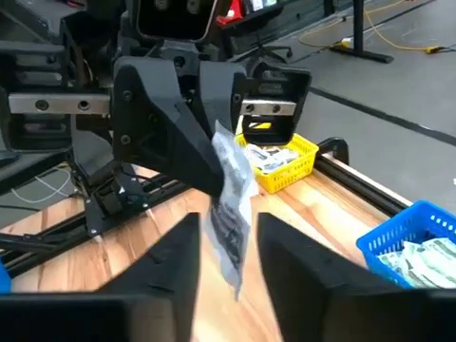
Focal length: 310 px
(1) How big is the gap between the gripper tips and the small flat white paper packet at (228, 214) in metres?
Solution: 0.008 m.
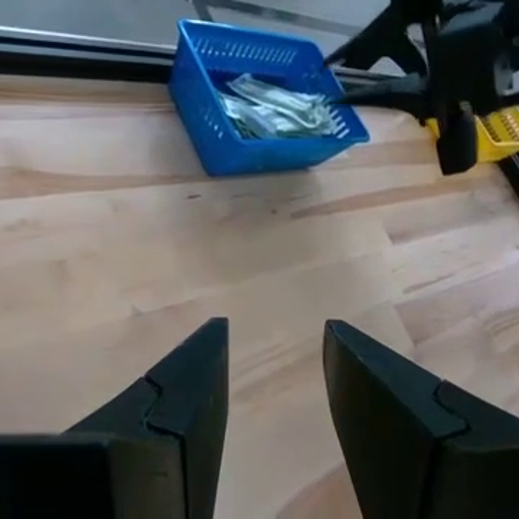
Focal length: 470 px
(2) How big is the gap between the gripper tips and the blue bin at (265, 98)?
Options: 0.693 m | 0.321 m | 3.227 m | 1.495 m
Solution: 0.321 m
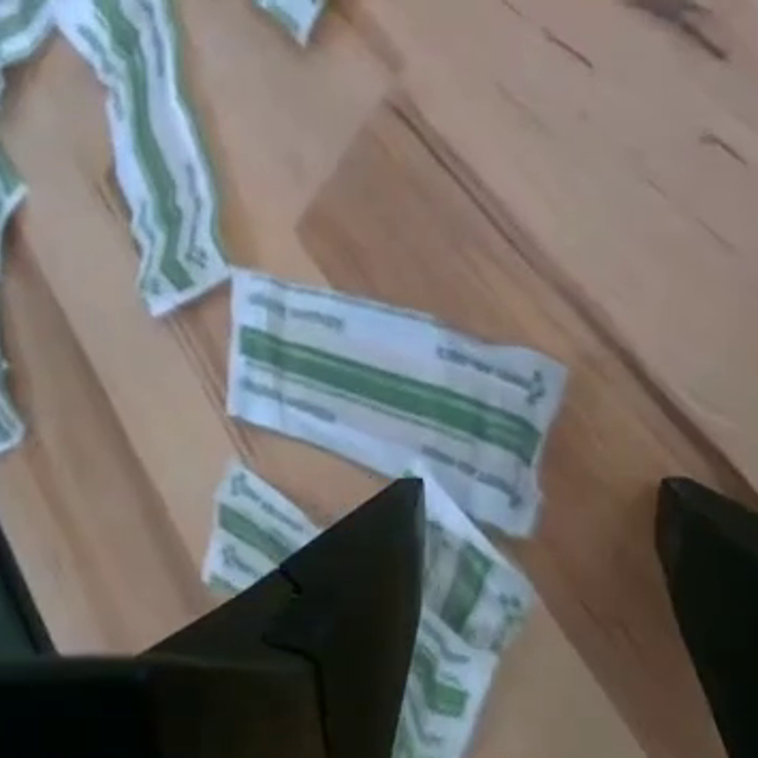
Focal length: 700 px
(3) How big is the gap between the gripper tips and the green-and-white packet at (391, 396)?
Options: 0.030 m | 0.045 m
Solution: 0.045 m
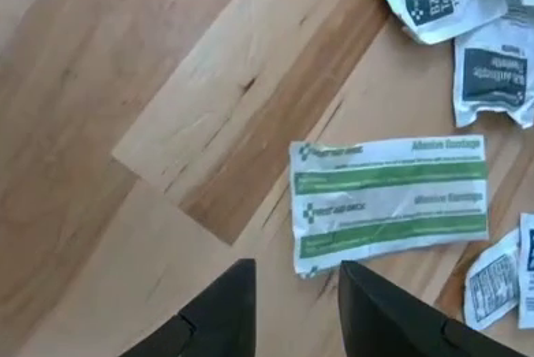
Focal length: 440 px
(4) How big is the gap between the gripper tips and the green-striped bandage packet at (389, 201)?
Options: 0.036 m | 0.067 m | 0.241 m | 0.127 m
Solution: 0.067 m
